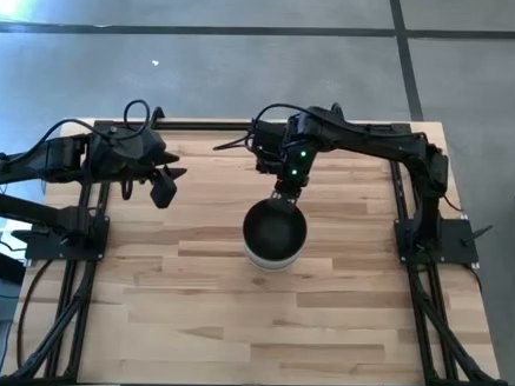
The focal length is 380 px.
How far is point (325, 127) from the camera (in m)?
0.66
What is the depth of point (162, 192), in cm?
71.8
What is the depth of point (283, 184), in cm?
81.2
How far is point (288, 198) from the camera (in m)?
0.78
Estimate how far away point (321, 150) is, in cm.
69.0
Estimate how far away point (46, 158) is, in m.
0.64
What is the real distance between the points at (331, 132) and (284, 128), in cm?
9.9
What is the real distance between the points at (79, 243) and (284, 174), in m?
0.55
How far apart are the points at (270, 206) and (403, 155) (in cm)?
27.2
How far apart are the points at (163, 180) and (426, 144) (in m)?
0.49
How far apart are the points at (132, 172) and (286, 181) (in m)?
0.32
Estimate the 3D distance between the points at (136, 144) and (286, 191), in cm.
32.3
